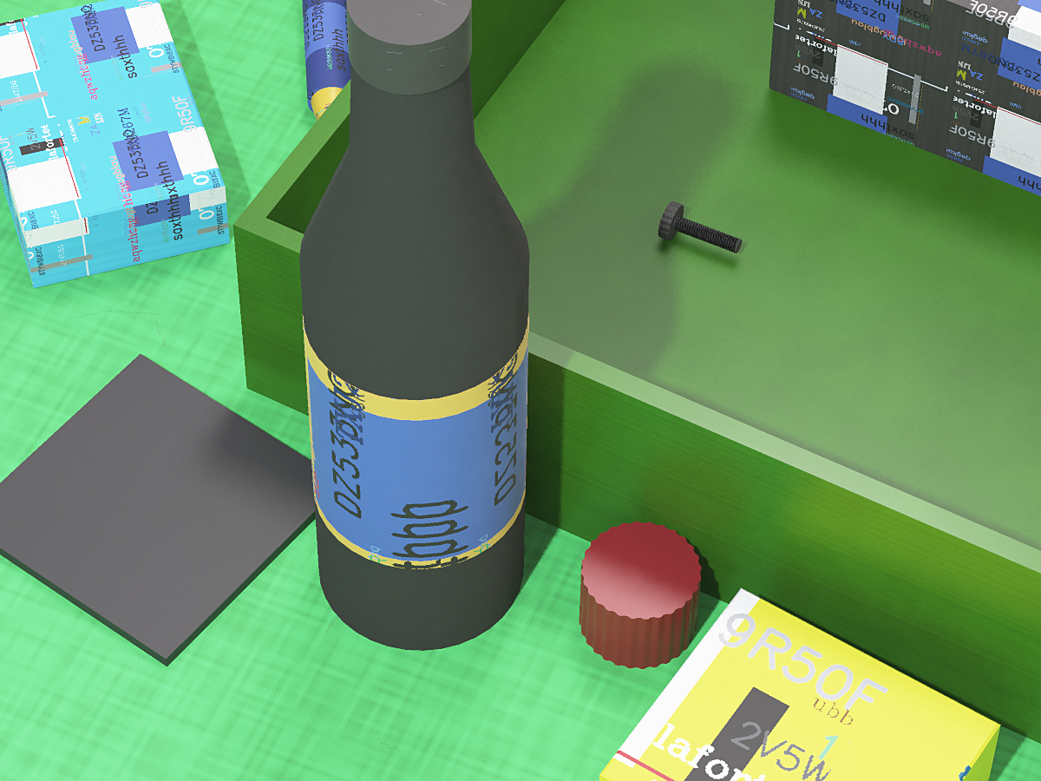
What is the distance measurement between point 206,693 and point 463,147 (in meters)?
0.206

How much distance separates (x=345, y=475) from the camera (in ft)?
3.050

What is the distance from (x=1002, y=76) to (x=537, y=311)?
6.33 inches

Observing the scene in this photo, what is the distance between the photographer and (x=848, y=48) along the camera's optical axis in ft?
3.561

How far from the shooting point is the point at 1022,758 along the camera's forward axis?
962 mm

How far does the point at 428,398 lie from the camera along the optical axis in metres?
0.893

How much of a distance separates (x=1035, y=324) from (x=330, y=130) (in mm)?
227

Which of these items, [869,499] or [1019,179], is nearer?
[869,499]

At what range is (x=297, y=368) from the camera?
1021 mm

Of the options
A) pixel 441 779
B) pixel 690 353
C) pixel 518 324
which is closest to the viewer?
pixel 518 324

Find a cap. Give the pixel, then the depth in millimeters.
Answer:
[639, 594], 966 millimeters

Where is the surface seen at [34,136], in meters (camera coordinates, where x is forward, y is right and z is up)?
(1.069, -0.151, 0.079)

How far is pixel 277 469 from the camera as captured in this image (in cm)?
101.9

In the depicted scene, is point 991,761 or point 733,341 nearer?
point 991,761

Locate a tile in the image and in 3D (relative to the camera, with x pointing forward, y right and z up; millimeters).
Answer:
(153, 508), at (1009, -108, -35)

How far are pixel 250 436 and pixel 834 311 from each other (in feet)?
0.607

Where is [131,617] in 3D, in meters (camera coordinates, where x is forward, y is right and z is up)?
(0.985, -0.112, -0.065)

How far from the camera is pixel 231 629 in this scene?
0.987 m

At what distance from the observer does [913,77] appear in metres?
1.080
